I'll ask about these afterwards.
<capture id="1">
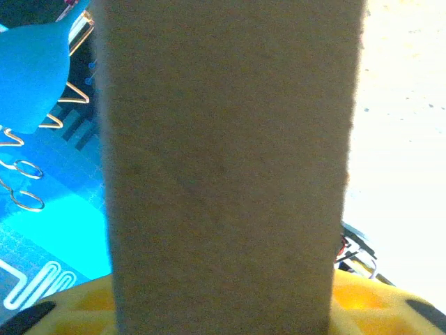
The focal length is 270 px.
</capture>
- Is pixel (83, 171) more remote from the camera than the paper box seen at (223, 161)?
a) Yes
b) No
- a) Yes
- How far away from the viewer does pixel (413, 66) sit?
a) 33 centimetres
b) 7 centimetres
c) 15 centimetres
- b) 7 centimetres
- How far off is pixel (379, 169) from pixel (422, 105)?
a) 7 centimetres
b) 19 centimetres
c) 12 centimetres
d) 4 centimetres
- a) 7 centimetres
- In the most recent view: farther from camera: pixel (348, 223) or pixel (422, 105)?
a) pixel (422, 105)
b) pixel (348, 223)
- b) pixel (348, 223)
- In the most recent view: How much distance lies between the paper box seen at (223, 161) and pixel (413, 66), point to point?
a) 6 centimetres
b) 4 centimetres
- a) 6 centimetres
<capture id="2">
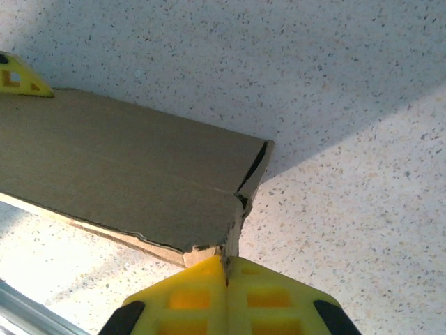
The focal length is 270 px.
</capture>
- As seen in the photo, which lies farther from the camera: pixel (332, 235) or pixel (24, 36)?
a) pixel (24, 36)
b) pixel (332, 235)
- a) pixel (24, 36)
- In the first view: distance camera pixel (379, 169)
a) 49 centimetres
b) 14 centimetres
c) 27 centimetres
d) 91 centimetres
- b) 14 centimetres
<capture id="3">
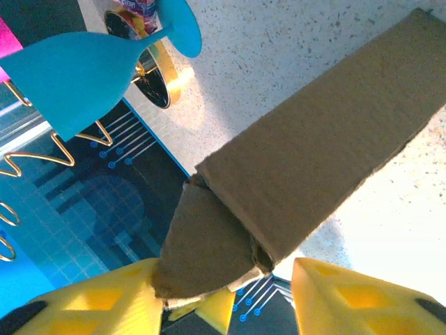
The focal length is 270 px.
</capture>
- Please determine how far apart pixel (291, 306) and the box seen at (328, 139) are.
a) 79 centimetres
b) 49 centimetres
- a) 79 centimetres
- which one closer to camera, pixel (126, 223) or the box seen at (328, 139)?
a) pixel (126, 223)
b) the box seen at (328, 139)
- b) the box seen at (328, 139)
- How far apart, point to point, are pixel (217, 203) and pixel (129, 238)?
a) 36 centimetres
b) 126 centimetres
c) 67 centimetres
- c) 67 centimetres
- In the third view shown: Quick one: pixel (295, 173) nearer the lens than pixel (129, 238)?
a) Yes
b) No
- a) Yes
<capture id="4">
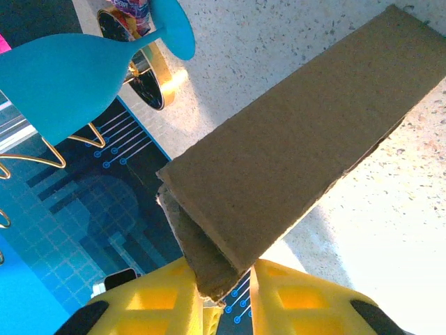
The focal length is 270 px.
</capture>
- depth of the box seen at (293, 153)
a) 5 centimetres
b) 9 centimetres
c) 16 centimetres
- b) 9 centimetres
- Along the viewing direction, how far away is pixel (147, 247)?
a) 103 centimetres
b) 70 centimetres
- b) 70 centimetres
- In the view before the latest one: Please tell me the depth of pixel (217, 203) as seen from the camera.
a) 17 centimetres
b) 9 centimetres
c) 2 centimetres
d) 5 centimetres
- b) 9 centimetres
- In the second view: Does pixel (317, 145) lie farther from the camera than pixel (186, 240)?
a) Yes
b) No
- a) Yes
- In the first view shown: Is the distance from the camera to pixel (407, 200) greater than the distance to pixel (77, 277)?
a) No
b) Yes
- a) No
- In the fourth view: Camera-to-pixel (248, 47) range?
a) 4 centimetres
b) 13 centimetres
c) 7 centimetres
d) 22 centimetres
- d) 22 centimetres
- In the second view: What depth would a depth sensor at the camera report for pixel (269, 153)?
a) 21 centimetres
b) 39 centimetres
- a) 21 centimetres
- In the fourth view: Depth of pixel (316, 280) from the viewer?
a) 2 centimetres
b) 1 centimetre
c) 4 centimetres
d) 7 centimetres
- d) 7 centimetres
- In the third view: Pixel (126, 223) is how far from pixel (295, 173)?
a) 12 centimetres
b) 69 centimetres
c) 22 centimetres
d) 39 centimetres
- b) 69 centimetres
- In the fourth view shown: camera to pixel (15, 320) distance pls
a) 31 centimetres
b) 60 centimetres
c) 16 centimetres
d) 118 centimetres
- b) 60 centimetres
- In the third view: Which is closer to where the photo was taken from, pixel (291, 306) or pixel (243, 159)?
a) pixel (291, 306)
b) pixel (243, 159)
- b) pixel (243, 159)
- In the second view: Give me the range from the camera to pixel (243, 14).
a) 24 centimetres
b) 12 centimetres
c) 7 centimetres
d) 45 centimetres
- a) 24 centimetres
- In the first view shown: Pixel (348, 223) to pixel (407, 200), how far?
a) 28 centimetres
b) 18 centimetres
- a) 28 centimetres
